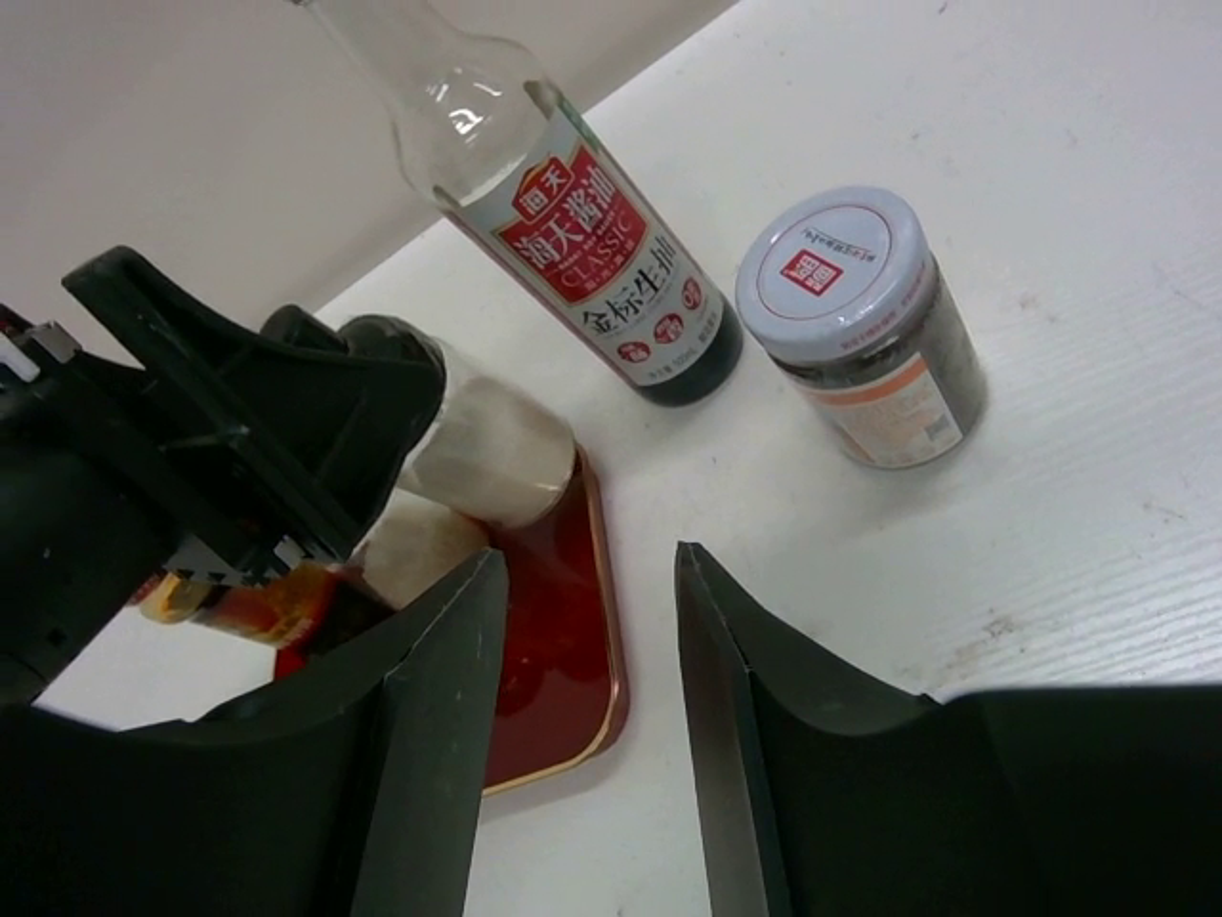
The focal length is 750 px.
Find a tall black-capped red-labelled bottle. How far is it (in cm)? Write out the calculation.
Pixel: (489, 138)
Edges: (461, 229), (588, 128)
Size in pixels = sqrt((588 - 461)**2 + (229 - 128)**2) = 162 px
Real size ~ 6.1 cm
Distance = focal length * real size / size in pixels = 750 * 6.1 / 162 = 28.2 cm
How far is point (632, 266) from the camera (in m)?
0.31
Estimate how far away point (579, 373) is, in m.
0.44
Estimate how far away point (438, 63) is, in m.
0.25
